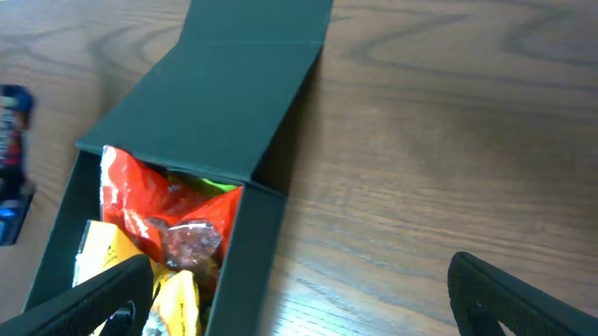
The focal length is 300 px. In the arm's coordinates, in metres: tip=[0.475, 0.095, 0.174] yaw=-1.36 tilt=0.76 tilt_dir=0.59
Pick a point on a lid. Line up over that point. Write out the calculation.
Lid: at (193, 121)
Going straight down, the gripper lands at: (367, 260)
Gap right in the picture: about -0.143 m
Gap up in the picture: about 0.122 m
Picture right, in the arm's axes = (cos(yaw), sin(yaw)) = (cos(-1.36), sin(-1.36)) = (0.209, -0.978)
Picture up, in the arm's axes = (-sin(yaw), cos(yaw)) = (0.978, 0.209)
Move = gap right * picture right + gap up * picture up = -0.143 * (0.209, -0.978) + 0.122 * (0.978, 0.209) = (0.089, 0.165) m
Target = tip + move = (0.475, 0.095) + (0.089, 0.165) = (0.564, 0.260) m
Length of the move = sqrt(0.089^2 + 0.165^2) = 0.187 m
Lined up already (within 0.02 m)? 0.187 >= 0.02, so no
